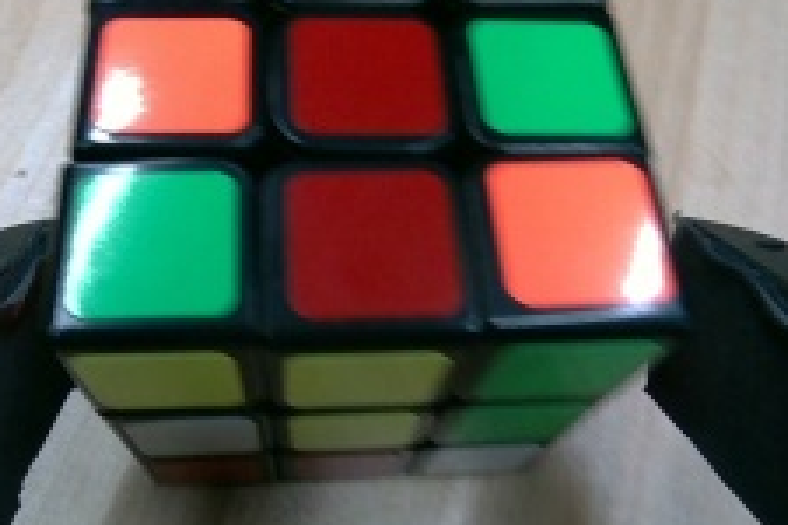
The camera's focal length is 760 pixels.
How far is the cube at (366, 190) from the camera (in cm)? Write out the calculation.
Real size ≈ 5.3 cm
Edge pixels: (64, 190), (653, 190)
Size in pixels = 653 - 64 = 589 px
Depth = focal length × real size / size in pixels = 760 × 5.3 / 589 = 6.8 cm
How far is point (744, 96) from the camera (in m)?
0.150
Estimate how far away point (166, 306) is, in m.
0.062
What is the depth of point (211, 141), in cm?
6.9
